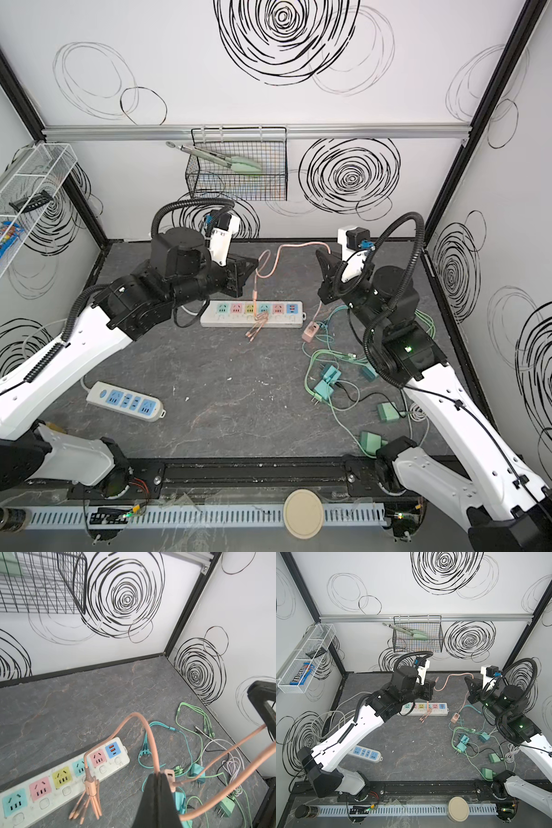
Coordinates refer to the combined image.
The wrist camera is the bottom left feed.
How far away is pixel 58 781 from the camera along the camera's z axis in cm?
37.6

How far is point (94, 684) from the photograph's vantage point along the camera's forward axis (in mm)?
596

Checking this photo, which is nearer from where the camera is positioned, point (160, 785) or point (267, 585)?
point (160, 785)

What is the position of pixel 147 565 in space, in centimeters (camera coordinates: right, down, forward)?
(3.3, -36.6, 49.1)

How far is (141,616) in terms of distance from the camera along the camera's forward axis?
0.626 metres

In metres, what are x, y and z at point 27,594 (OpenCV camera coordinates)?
(-0.267, -0.219, 0.422)

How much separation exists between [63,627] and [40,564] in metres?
0.157

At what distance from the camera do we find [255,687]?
13.8cm

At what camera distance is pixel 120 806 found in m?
0.394

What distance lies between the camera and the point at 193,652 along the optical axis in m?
0.741

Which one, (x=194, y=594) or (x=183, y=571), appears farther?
(x=194, y=594)

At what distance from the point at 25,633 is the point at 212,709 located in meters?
0.762

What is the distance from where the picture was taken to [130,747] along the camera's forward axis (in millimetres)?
489

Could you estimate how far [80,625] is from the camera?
21.22 inches

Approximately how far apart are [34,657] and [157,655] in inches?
20.88

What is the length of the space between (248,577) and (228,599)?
8.3 centimetres

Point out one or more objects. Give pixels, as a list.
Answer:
- cable (153, 752)

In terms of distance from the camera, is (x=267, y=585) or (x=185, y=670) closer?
(x=267, y=585)
